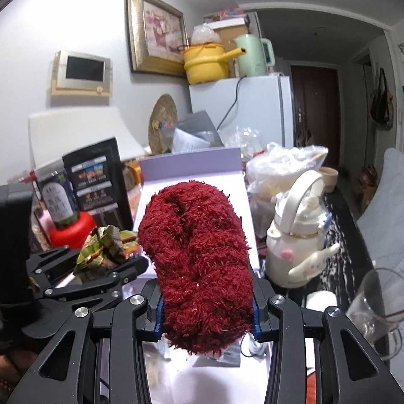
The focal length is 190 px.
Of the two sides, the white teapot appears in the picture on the right.
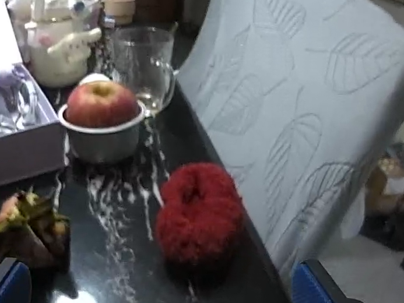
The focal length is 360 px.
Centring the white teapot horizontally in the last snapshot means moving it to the right.
